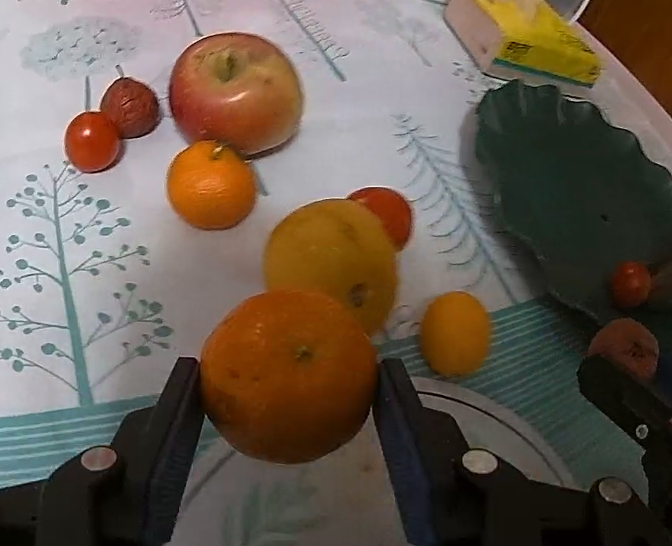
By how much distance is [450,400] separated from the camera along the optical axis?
199 millimetres

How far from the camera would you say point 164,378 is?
169mm

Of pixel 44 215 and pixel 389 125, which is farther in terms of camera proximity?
pixel 389 125

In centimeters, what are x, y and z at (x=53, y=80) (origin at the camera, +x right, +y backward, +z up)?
(-17.3, -23.6, 12.0)

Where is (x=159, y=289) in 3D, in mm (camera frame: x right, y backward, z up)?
(-74, -188, -7)

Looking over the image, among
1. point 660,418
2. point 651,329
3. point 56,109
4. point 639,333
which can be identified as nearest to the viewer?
point 660,418

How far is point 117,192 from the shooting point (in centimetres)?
20.7

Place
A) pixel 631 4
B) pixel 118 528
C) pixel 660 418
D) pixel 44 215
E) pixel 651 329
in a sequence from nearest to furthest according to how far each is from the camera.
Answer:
1. pixel 118 528
2. pixel 660 418
3. pixel 44 215
4. pixel 651 329
5. pixel 631 4

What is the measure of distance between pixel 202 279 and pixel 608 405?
17.1cm

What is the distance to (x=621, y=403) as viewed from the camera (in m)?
0.14

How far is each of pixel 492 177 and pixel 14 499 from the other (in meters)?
0.25

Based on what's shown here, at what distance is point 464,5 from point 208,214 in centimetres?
34.2

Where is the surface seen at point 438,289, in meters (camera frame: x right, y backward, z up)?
(0.051, -0.230, -0.009)

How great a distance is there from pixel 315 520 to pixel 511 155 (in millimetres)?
253

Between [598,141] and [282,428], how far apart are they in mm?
374

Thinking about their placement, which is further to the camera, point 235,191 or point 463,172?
point 463,172

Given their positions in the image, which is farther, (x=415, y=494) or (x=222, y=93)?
(x=222, y=93)

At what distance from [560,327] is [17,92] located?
1.140 feet

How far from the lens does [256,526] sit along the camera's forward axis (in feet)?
0.49

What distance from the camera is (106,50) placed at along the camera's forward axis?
262 millimetres

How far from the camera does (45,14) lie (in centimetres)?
27.2

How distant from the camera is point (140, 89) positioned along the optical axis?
213 mm

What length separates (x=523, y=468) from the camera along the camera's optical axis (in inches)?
7.48
